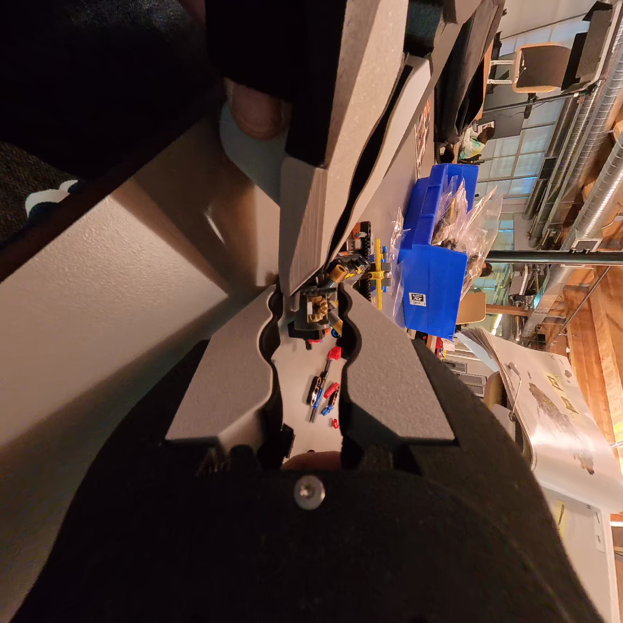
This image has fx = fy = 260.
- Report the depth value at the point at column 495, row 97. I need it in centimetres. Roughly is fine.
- 377 cm.
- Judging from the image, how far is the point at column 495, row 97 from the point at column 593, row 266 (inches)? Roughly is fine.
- 146 in.
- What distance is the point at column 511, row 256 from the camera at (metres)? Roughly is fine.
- 1.01 m.
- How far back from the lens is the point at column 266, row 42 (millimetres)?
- 68 mm.
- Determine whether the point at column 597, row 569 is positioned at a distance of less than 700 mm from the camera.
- Yes.
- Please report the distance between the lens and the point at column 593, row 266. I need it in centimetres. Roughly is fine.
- 497 cm.
